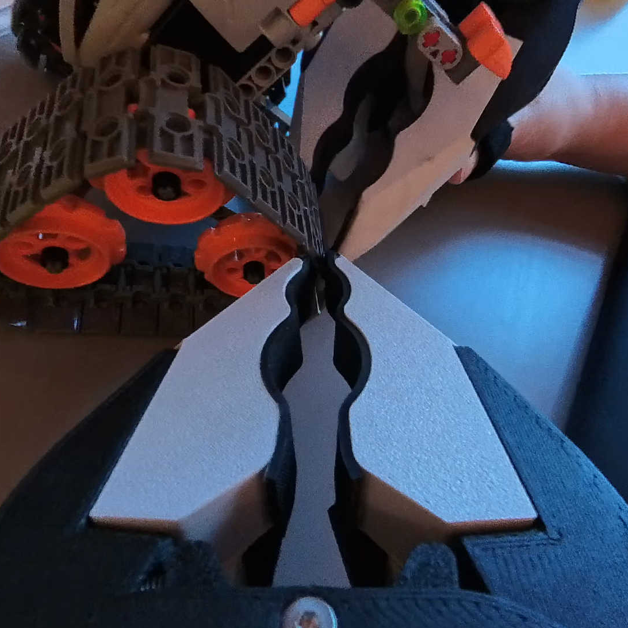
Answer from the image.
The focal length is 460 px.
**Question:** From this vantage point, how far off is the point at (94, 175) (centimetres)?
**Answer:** 10.0 centimetres

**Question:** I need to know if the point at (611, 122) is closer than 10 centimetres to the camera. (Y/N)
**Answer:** N

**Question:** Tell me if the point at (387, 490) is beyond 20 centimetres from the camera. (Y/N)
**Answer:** N

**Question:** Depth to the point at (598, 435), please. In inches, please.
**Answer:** 7.5 inches

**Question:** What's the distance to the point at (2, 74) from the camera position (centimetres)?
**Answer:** 19.9 centimetres

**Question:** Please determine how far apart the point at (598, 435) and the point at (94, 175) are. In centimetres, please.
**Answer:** 20.4 centimetres

